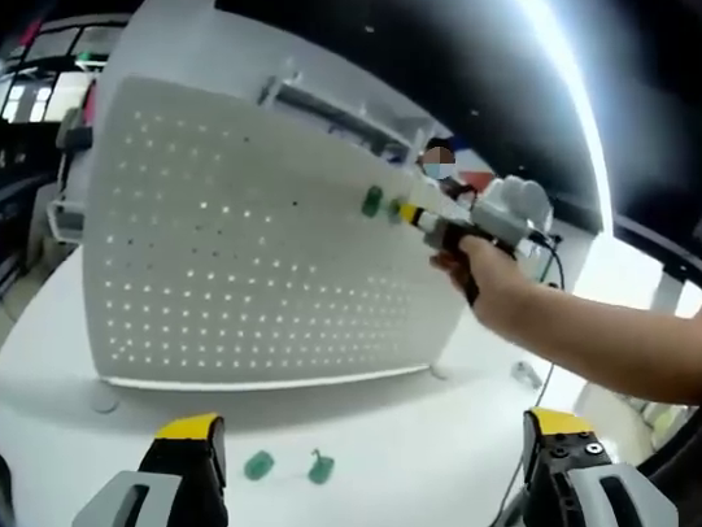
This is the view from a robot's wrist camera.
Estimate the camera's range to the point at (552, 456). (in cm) 5.5 centimetres
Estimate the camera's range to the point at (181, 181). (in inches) 9.3 inches
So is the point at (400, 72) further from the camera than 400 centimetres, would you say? no
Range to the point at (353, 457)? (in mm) 312 millimetres
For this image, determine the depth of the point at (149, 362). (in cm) 27.7 centimetres
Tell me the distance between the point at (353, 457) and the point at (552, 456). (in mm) 334 millimetres
